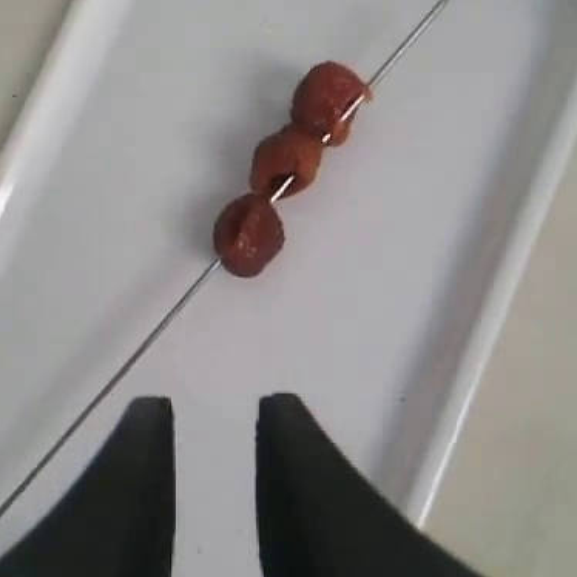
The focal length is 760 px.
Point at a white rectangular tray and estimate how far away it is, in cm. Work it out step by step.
Pixel: (207, 6)
Opposite edges: (0, 158), (488, 352)
Apparent size = sqrt((488 - 0)**2 + (352 - 158)**2) = 525 px
True size ~ 18.8 cm
Distance from the camera = focal length * true size / apparent size = 760 * 18.8 / 525 = 27.2 cm
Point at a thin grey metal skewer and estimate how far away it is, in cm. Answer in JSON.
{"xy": [380, 76], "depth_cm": 25.6}
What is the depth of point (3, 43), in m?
0.316
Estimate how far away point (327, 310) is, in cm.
24.8
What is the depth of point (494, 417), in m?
0.226
